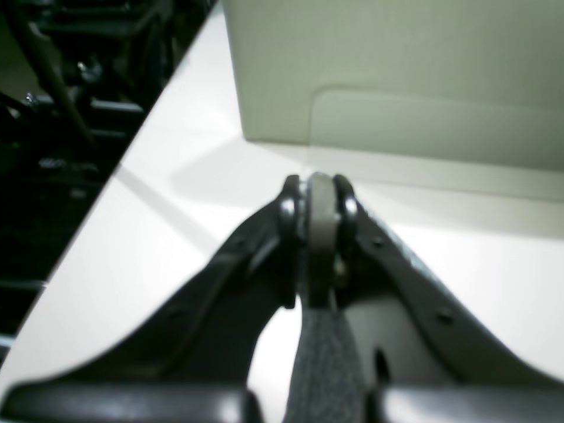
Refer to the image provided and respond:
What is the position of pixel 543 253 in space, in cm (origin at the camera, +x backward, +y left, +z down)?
(-37.1, -32.9, 5.3)

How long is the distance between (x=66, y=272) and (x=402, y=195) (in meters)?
0.433

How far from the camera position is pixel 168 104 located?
1.958 feet

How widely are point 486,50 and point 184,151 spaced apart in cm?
42.4

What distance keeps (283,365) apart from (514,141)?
41.6cm

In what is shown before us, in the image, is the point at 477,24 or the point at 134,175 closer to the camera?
the point at 477,24

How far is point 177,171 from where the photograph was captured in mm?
487

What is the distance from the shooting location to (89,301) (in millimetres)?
369

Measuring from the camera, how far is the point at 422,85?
1.250 feet

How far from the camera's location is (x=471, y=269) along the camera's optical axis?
0.362m

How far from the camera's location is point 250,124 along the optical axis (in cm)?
48.6

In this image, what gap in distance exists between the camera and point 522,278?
35.3 cm

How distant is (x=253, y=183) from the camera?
46.3 centimetres

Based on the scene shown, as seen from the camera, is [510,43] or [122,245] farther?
[122,245]

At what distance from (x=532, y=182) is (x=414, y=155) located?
0.173 m

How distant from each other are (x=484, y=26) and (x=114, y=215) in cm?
49.4

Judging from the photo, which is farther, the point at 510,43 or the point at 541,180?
the point at 541,180

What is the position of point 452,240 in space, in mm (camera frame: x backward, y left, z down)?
(-389, -217, 37)

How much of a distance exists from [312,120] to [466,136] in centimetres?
21.5

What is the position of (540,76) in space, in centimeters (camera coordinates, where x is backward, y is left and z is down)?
(-34.4, -30.0, -15.7)

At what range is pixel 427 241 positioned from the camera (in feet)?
1.278
